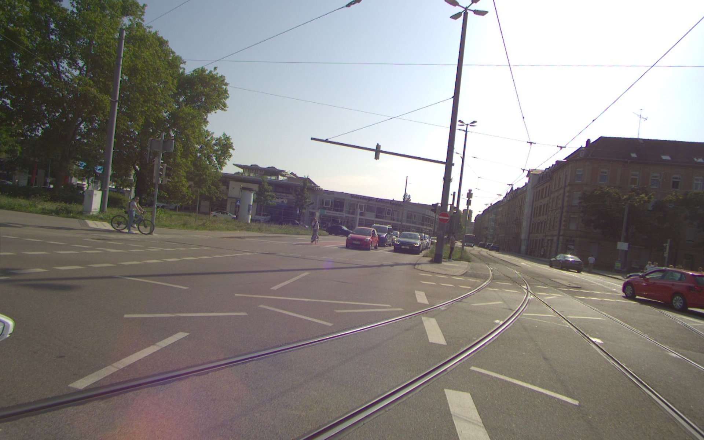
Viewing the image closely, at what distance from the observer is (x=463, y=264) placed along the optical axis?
20032mm

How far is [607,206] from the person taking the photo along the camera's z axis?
44438 millimetres

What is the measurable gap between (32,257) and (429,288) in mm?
8484

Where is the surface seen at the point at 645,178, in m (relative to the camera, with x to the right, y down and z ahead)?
(42.11, -7.08, 52.14)

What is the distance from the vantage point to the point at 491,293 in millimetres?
10554

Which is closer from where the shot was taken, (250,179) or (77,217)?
(77,217)

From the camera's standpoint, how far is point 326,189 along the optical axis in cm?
6835

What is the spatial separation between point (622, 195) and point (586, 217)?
10.3 meters

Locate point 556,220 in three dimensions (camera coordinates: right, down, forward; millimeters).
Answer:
(34169, -1536, 60963)

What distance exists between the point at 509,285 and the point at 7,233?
49.8 ft

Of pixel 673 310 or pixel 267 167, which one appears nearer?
pixel 673 310

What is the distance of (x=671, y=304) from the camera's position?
14.7 metres

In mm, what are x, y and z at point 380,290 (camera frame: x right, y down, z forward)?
(607, 1341, 8285)

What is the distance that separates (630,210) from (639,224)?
316cm

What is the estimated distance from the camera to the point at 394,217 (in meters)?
74.7

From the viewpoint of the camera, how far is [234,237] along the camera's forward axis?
19.5 metres

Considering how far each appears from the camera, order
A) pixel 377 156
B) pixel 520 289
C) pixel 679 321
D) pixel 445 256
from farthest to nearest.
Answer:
pixel 445 256, pixel 377 156, pixel 520 289, pixel 679 321

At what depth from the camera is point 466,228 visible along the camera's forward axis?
2511 centimetres

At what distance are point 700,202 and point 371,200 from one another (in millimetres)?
46696

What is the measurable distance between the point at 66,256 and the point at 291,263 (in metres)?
5.38

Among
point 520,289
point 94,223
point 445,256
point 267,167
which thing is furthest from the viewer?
point 267,167

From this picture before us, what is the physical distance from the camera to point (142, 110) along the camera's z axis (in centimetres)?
2981

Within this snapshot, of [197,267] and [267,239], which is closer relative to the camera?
[197,267]
